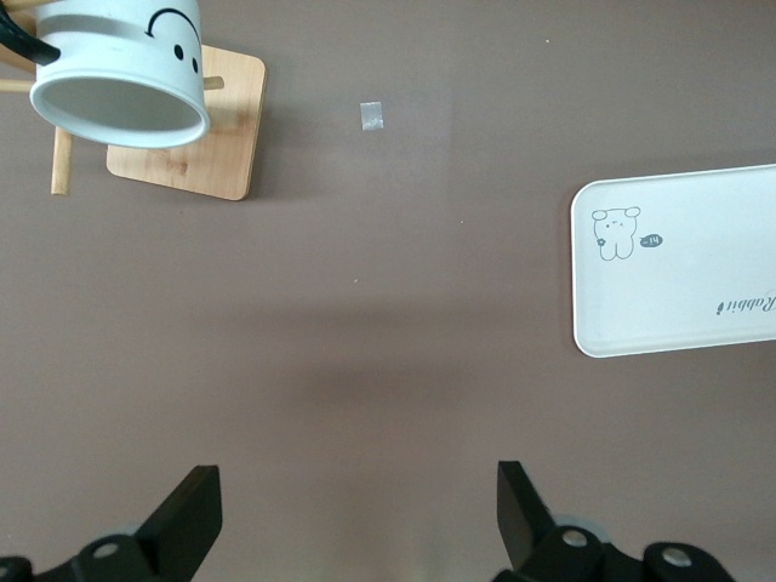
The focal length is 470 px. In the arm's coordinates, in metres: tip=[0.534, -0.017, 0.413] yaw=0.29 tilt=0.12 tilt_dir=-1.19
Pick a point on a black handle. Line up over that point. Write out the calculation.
Black handle: at (41, 57)
Spot straight below the gripper: (379, 277)
Error right in the image ≈ -0.164 m
Error up in the image ≈ 0.168 m
Image right, in the arm's axes = (cos(yaw), sin(yaw)) = (cos(0.29), sin(0.29)) = (0.958, 0.286)
Image up, in the arm's axes = (-sin(yaw), cos(yaw)) = (-0.286, 0.958)
Move = error right × image right + error up × image up = -0.164 × (0.958, 0.286) + 0.168 × (-0.286, 0.958) = (-0.205, 0.114) m
Goal = tip + move = (0.534, -0.017) + (-0.205, 0.114) = (0.329, 0.097) m
Length of the move = √((-0.205)² + 0.114²) = 0.235 m
Already lined up (within 0.02 m)? 0.235 ≥ 0.02, so no
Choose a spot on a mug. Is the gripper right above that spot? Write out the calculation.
Mug: at (147, 53)
Spot straight below the gripper: (379, 277)
Error right in the image ≈ -0.119 m
Error up in the image ≈ 0.174 m
Image right, in the arm's axes = (cos(yaw), sin(yaw)) = (cos(0.29), sin(0.29)) = (0.958, 0.286)
Image up, in the arm's axes = (-sin(yaw), cos(yaw)) = (-0.286, 0.958)
Move = error right × image right + error up × image up = -0.119 × (0.958, 0.286) + 0.174 × (-0.286, 0.958) = (-0.164, 0.133) m
Goal = tip + move = (0.534, -0.017) + (-0.164, 0.133) = (0.370, 0.116) m
Length of the move = √((-0.164)² + 0.133²) = 0.211 m
Lined up (within 0.02 m)? 0.211 ≥ 0.02, so no
